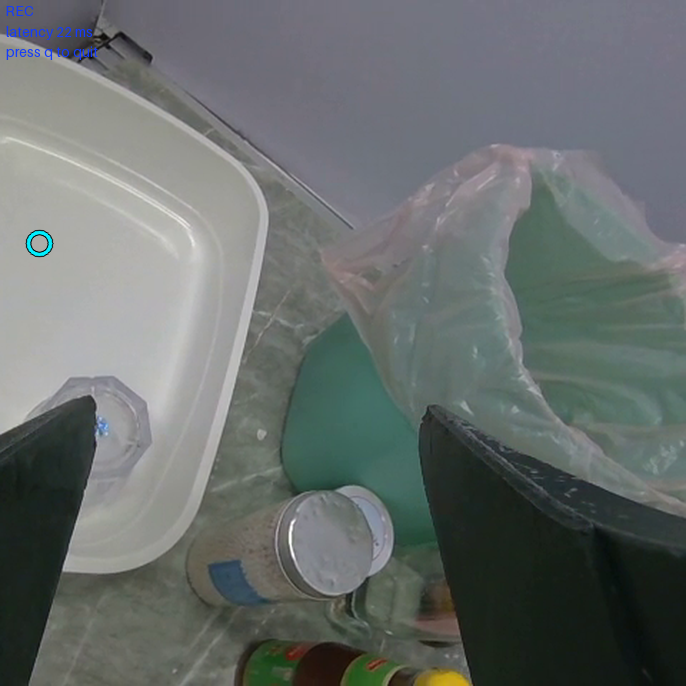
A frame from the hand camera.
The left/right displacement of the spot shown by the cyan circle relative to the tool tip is 19.0 cm to the left.
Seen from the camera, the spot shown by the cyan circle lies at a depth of 44.9 cm.
